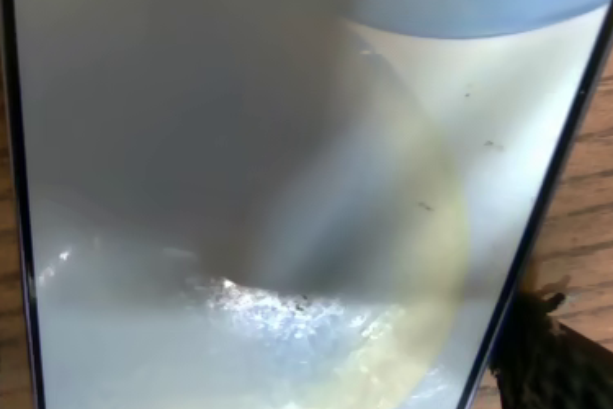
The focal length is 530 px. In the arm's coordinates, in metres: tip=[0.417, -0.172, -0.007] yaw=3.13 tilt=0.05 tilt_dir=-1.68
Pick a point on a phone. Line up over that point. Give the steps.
Phone: pixel (311, 30)
Where the gripper would land: (224, 341)
Error right in the picture ~ 0.010 m
Error up in the picture ~ 0.057 m
Picture right, in the arm's axes = (cos(yaw), sin(yaw)) = (cos(3.13), sin(3.13)) = (-1.000, 0.012)
Picture up, in the arm's axes = (-sin(yaw), cos(yaw)) = (-0.012, -1.000)
Move = error right * picture right + error up * picture up = 0.010 * (-1.000, 0.012) + 0.057 * (-0.012, -1.000) = (-0.011, -0.057) m
Goal = tip + move = (0.417, -0.172) + (-0.011, -0.057) = (0.406, -0.229) m
Distance to move = sqrt((-0.011)**2 + (-0.057)**2) = 0.058 m
Lined up already (within 0.02 m)? 0.058 >= 0.02, so no
